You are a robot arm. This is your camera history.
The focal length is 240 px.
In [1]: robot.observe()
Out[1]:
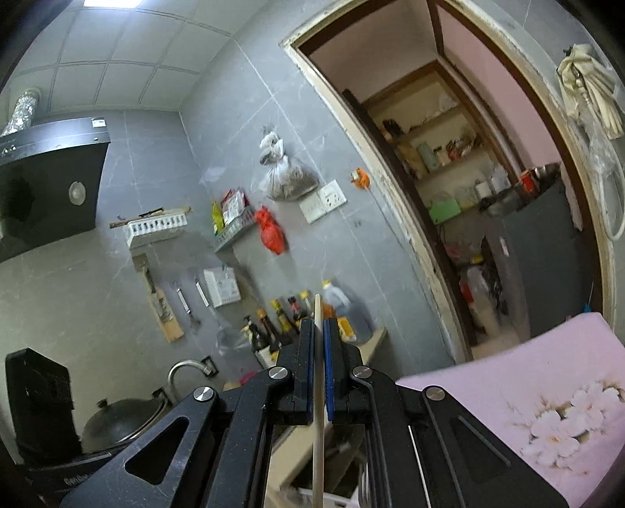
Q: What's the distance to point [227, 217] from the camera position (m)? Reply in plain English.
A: 0.948 m, roughly.
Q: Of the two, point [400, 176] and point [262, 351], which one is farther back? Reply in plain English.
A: point [400, 176]
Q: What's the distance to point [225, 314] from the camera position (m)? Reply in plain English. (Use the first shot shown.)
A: It's roughly 0.958 m from the lens.
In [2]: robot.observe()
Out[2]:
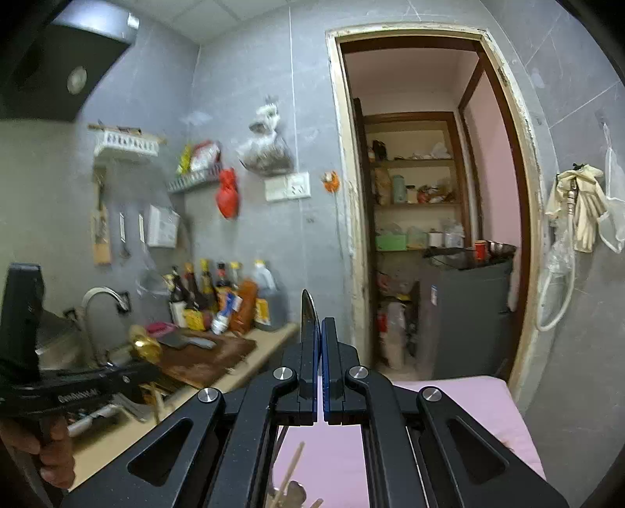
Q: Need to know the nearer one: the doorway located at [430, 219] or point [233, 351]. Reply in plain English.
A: That would be point [233, 351].
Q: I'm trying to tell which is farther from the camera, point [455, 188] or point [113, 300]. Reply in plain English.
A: Point [455, 188] is further.
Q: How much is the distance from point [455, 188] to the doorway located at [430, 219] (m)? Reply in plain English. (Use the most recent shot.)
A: Roughly 0.368 m in a straight line.
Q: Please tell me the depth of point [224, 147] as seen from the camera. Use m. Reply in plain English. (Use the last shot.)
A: Depth: 0.891 m.
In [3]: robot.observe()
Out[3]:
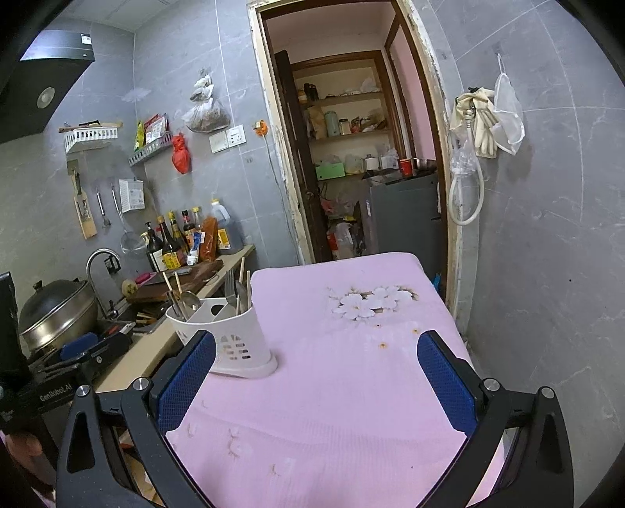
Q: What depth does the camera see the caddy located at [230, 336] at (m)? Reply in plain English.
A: I'd estimate 0.339 m.
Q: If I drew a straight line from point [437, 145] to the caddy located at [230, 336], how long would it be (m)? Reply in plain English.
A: approx 1.094 m
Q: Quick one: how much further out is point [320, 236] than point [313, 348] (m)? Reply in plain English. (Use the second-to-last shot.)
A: Around 0.730 m deeper.
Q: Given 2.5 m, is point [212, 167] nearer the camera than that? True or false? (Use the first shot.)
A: True.
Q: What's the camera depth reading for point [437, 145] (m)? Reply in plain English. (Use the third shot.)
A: Around 0.890 m.
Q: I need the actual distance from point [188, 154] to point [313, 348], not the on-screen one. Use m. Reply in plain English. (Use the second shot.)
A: Straight line: 1.072 m.
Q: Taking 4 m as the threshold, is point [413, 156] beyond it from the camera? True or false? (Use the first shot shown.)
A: False.
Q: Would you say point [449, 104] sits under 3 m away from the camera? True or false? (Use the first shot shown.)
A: True.
